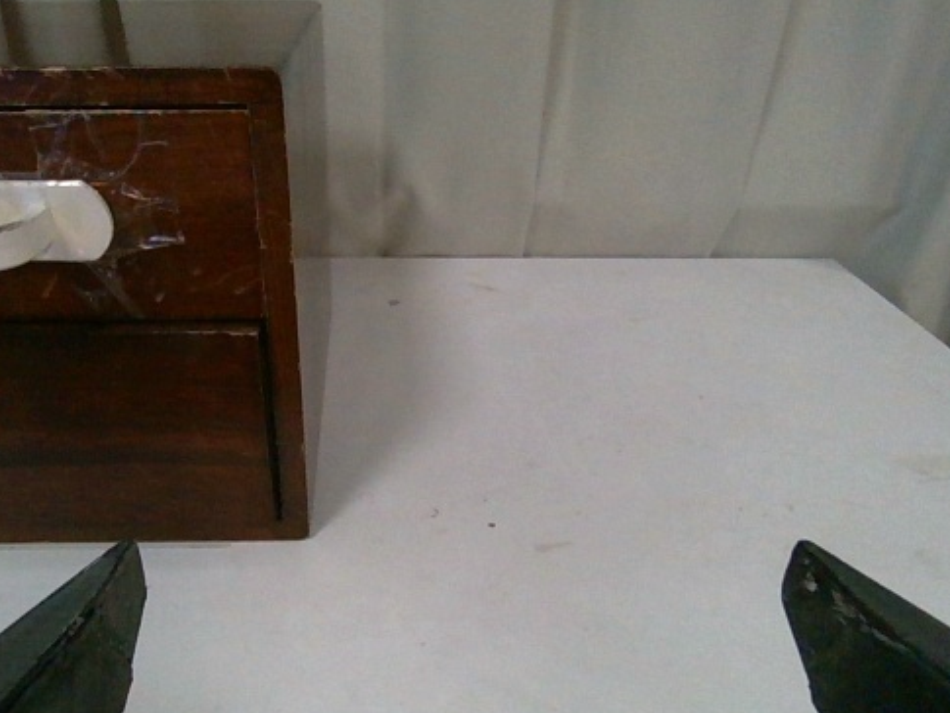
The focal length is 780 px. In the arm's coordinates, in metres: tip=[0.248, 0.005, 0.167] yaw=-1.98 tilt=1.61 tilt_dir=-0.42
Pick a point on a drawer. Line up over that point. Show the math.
Drawer: at (179, 147)
Spot straight below the gripper: below the picture
Offset right in the picture ~ -0.079 m
Offset up in the picture ~ 0.200 m
Picture right, in the arm's axes = (cos(yaw), sin(yaw)) = (cos(-1.98), sin(-1.98)) = (-0.398, -0.917)
Picture up, in the arm's axes = (-sin(yaw), cos(yaw)) = (0.917, -0.398)
Move = offset right * picture right + offset up * picture up = -0.079 * (-0.398, -0.917) + 0.200 * (0.917, -0.398) = (0.215, -0.007) m
Target = tip + move = (0.248, 0.005) + (0.215, -0.007) = (0.463, -0.002) m
Length of the move = sqrt(0.215**2 + (-0.007)**2) = 0.215 m
Lined up before moving (within 0.02 m)? 0.215 >= 0.02, so no
